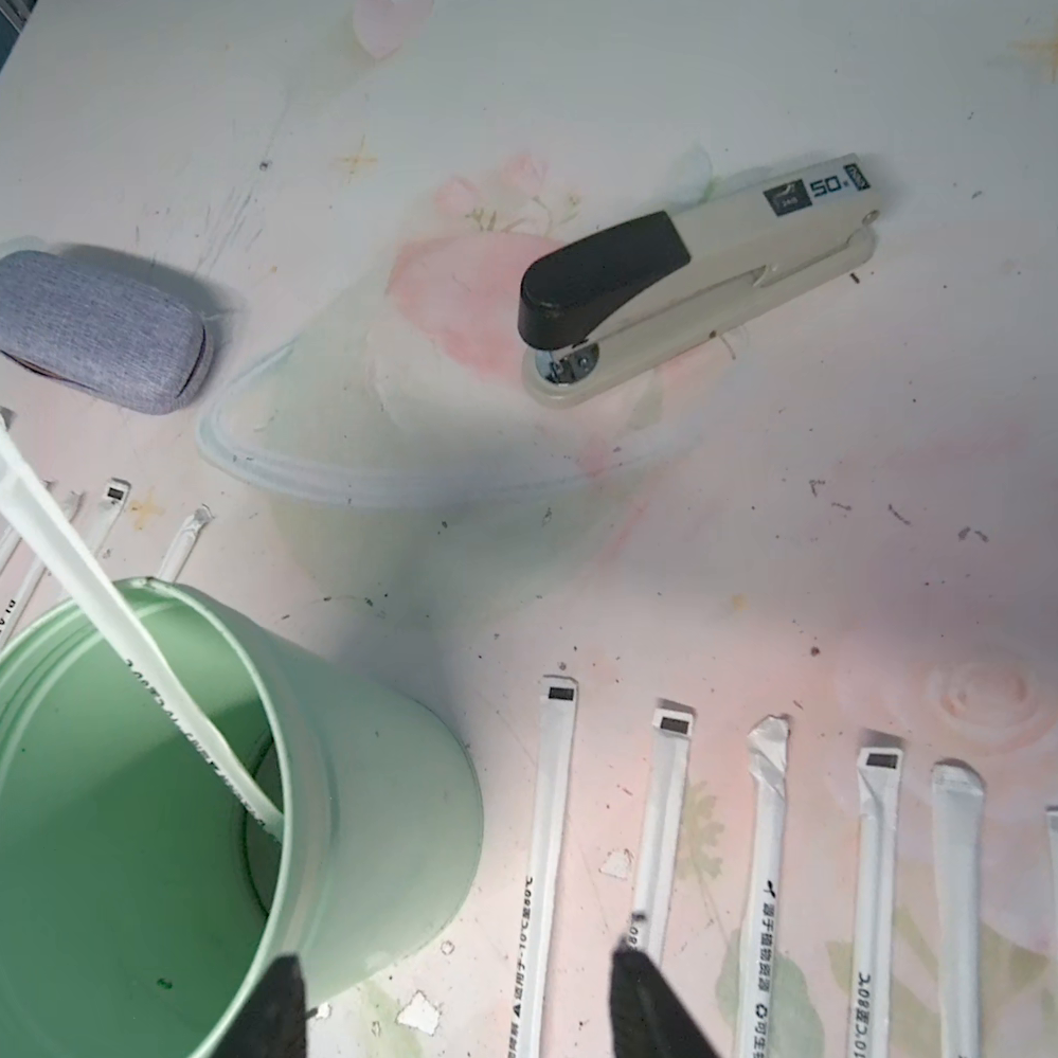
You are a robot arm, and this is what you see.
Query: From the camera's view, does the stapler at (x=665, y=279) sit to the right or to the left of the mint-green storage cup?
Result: right
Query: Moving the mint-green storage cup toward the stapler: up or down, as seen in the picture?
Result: up
